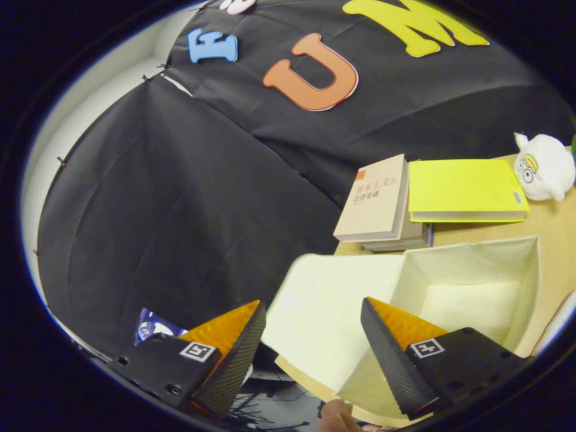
Prompt: Which object, the spot at (x=435, y=234) or the spot at (x=189, y=240), has more distance to the camera?
Response: the spot at (x=189, y=240)

Prompt: How far is the spot at (x=371, y=83) from me, looking through this camera?
Response: approximately 15.9 in

Prompt: between the spot at (x=318, y=99) and the spot at (x=222, y=223) which is further from camera
Response: the spot at (x=222, y=223)

Prompt: Q: distance between the spot at (x=252, y=83) and the spot at (x=318, y=99)?
Response: approximately 11.4 in

Prompt: which of the spot at (x=277, y=149) and the spot at (x=252, y=83) does the camera see from farther away
Response: the spot at (x=277, y=149)

